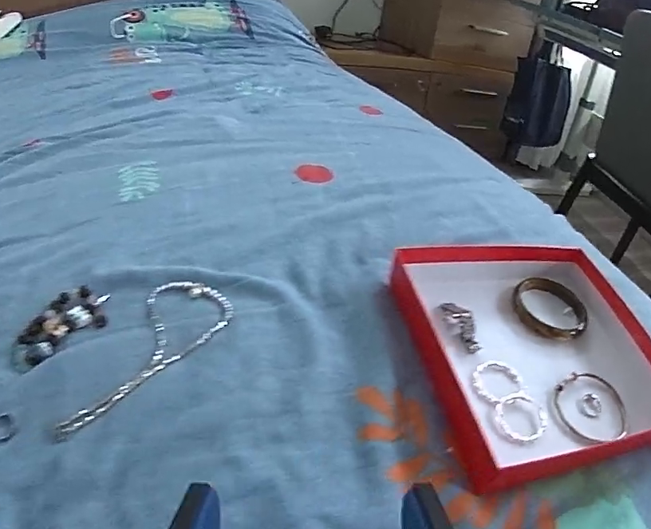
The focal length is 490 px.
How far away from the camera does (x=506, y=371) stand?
0.356 meters

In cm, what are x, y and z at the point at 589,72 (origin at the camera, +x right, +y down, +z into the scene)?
(102.8, -81.7, 164.9)

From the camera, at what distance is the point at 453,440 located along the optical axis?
297mm

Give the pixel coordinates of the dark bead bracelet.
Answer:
(60, 333)

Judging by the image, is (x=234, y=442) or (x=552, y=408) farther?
(x=552, y=408)

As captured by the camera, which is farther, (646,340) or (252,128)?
(252,128)

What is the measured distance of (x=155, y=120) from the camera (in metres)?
0.681

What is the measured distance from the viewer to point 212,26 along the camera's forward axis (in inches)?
47.96

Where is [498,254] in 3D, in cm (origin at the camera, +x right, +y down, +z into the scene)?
(15.6, -1.4, 42.7)

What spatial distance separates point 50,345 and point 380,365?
24.2 centimetres

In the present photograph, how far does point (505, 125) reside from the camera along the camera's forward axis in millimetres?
1708

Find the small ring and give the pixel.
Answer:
[1, 428]

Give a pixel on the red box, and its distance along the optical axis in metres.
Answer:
(435,380), 0.326 metres

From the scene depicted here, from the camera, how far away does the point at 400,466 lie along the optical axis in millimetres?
275

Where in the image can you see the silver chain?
(159, 365)

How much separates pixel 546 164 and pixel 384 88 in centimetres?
78.2

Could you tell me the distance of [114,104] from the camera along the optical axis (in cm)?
73.8

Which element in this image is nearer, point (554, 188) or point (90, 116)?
point (90, 116)

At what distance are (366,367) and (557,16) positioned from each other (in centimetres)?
145.8

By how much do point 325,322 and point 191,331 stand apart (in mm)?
101

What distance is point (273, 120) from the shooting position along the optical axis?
0.718m
